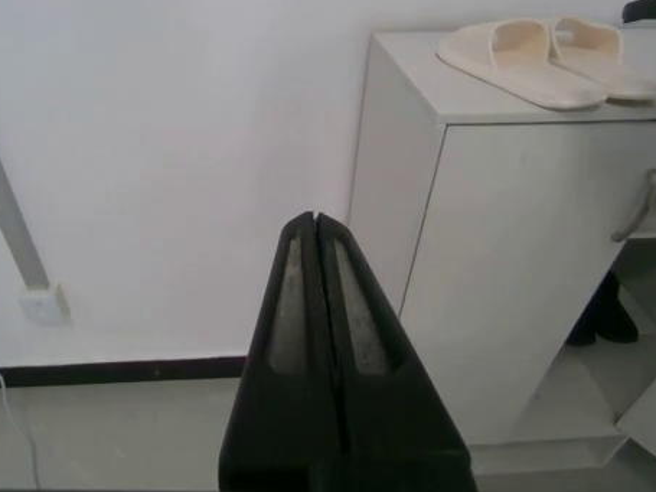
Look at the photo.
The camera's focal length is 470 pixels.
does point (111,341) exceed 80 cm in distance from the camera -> yes
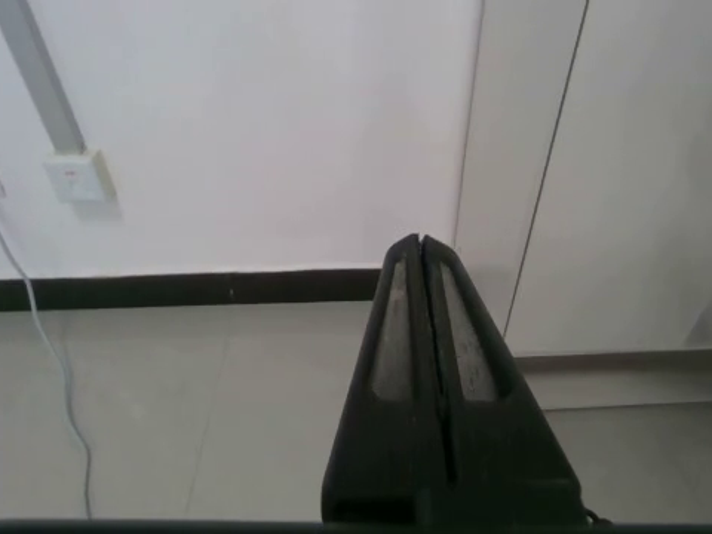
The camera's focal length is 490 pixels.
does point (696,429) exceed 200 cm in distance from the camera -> no
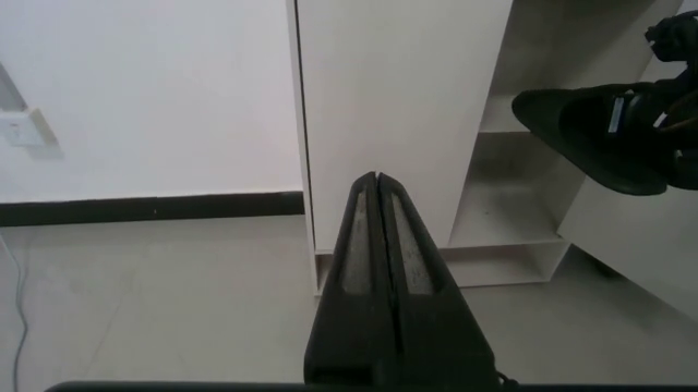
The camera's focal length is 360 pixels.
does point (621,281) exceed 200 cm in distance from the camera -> no
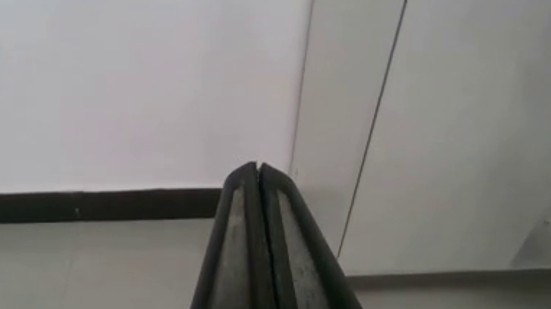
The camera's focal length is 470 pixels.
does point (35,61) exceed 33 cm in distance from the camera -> yes
